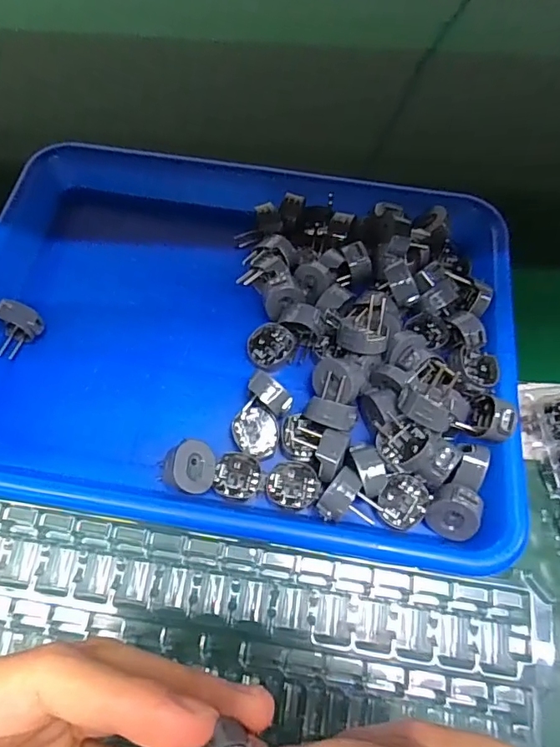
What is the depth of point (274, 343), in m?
0.31
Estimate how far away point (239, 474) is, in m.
0.28
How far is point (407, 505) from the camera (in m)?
0.27
